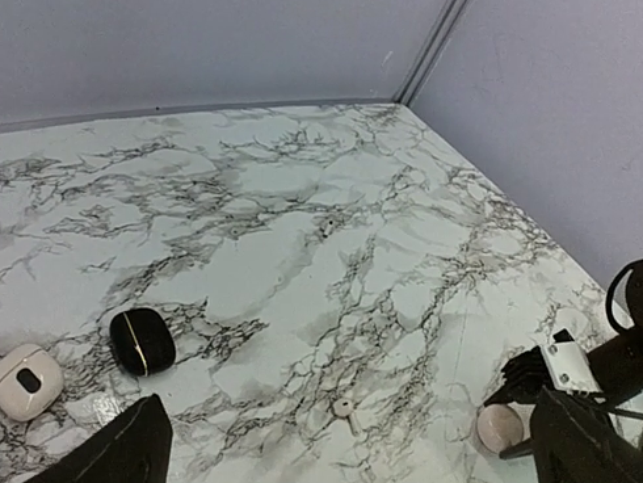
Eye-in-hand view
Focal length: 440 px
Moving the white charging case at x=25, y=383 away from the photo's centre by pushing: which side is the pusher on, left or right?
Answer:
right
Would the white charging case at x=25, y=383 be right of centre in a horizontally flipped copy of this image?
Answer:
yes
